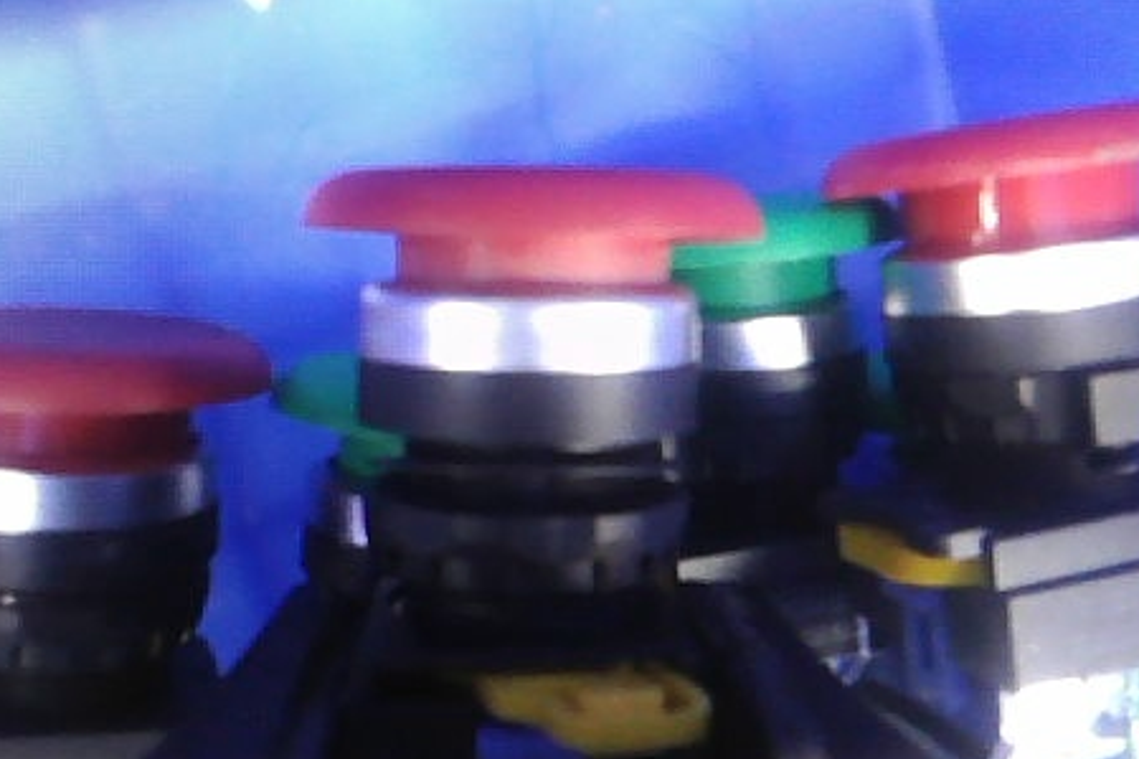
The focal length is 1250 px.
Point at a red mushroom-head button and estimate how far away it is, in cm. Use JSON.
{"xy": [501, 227], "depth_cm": 9.3}
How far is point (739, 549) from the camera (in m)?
0.129
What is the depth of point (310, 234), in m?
0.151
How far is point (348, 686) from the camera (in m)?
0.102
